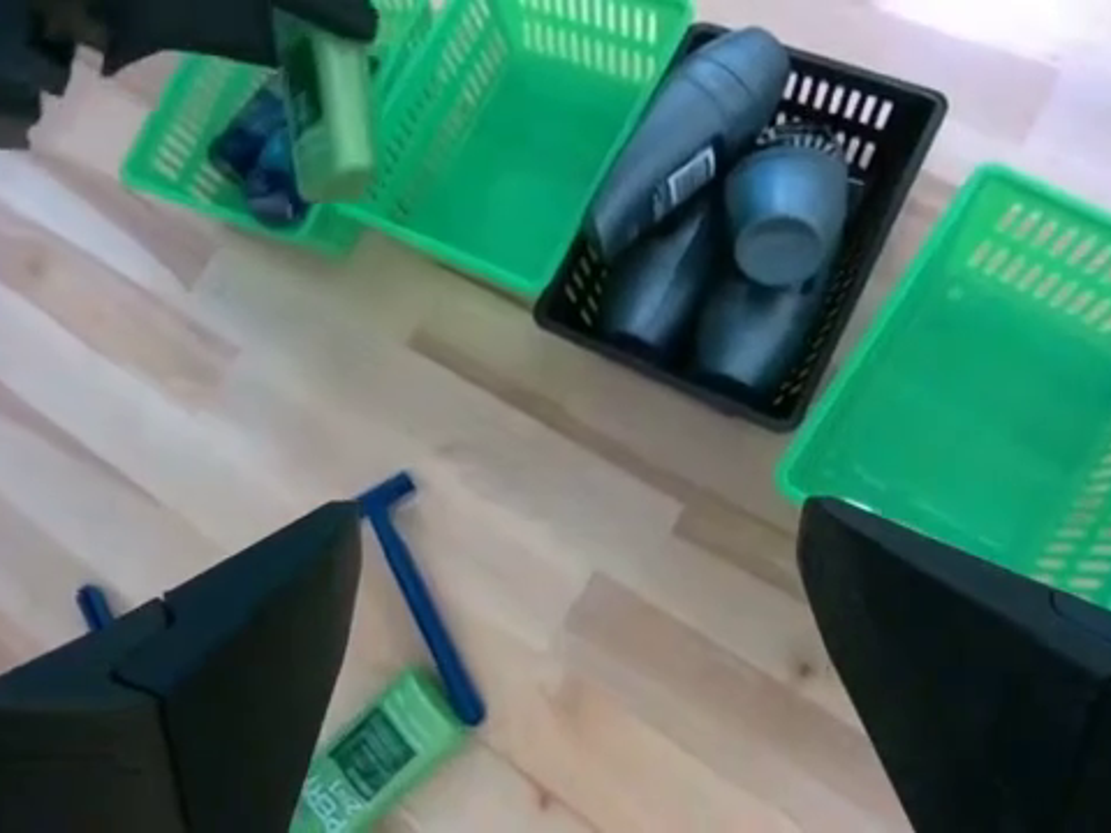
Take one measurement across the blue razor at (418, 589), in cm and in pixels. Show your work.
Actual size ≈ 11.0 cm
Edges: (383, 483), (462, 720)
Size in pixels = sqrt((462 - 383)^2 + (720 - 483)^2) = 250 px
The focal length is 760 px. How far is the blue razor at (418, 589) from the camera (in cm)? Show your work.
Distance from the camera = focal length * actual size / size in pixels = 760 * 11.0 / 250 = 33.4 cm
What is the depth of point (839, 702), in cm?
30.0
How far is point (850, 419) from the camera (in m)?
0.325
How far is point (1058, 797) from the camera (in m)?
0.064
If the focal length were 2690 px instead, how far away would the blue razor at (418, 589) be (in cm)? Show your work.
Distance from the camera = focal length * actual size / size in pixels = 2690 * 11.0 / 250 = 118.4 cm
